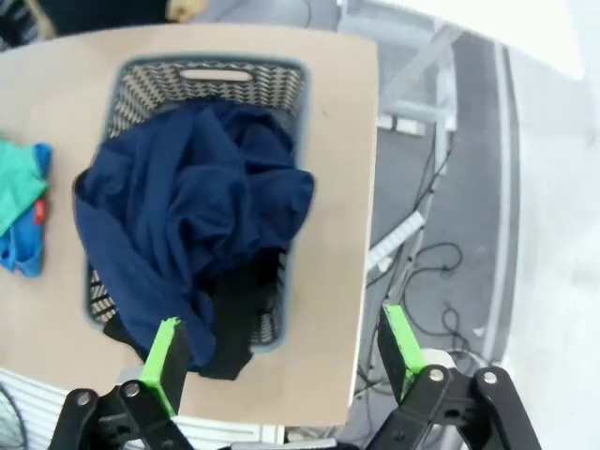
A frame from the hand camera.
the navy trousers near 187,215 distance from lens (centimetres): 25.8
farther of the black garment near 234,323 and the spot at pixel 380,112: spot at pixel 380,112
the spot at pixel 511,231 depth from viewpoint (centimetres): 137.9
